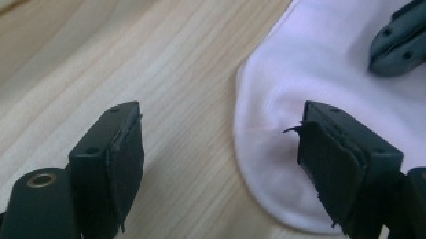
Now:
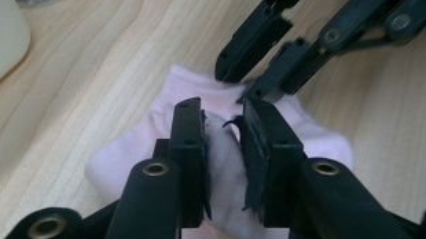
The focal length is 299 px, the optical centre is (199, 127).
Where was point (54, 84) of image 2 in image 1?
out of view
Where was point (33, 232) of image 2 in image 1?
on the gripper
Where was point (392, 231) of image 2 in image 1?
on the gripper
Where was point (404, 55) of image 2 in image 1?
out of view
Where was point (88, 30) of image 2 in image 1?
out of view
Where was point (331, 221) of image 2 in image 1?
on the gripper
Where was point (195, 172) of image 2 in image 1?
on the gripper
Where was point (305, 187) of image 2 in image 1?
on the gripper
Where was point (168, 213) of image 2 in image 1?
on the gripper
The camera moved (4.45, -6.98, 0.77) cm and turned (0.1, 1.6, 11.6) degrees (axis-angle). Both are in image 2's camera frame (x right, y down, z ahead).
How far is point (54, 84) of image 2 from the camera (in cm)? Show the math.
Match in image 1: out of view, so can't triangulate
Estimated depth ≈ 16.3 cm
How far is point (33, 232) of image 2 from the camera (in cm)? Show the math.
Match in image 1: it moves with the camera, so can't triangulate
Estimated depth ≈ 5.5 cm
